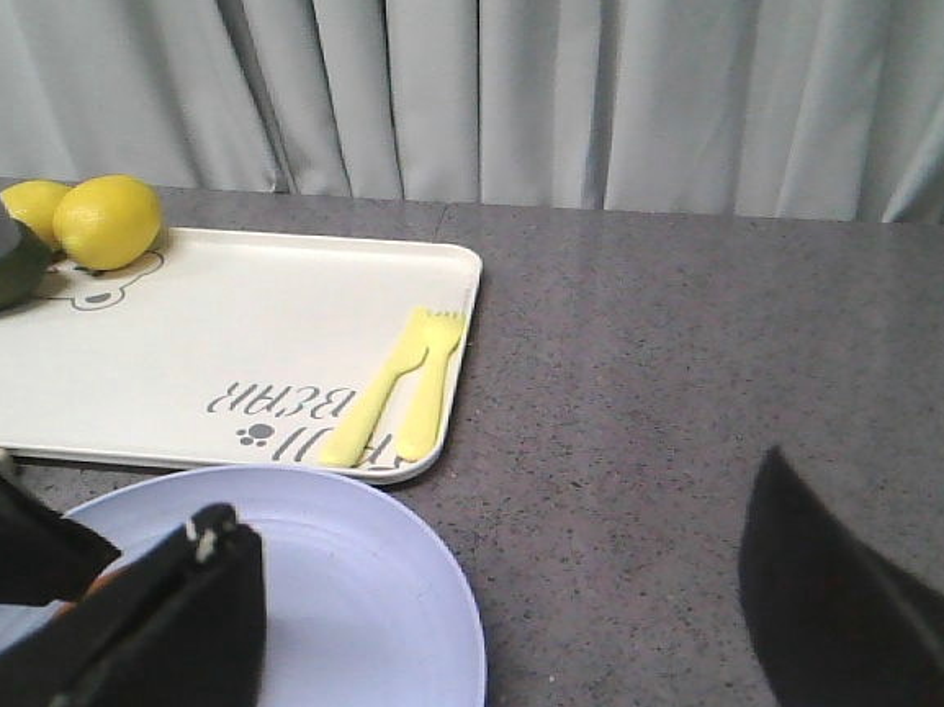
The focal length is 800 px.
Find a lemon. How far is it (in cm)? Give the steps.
Pixel: (108, 218)
Endpoints: (107, 175), (107, 269)
Size in the image = 269 - 175 = 94 px
Physical size ~ 6.7 cm
Distance from the camera = focal length * physical size / size in the image = 800 * 6.7 / 94 = 57.0 cm
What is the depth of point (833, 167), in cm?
67.7
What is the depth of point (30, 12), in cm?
68.0
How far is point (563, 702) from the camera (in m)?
0.325
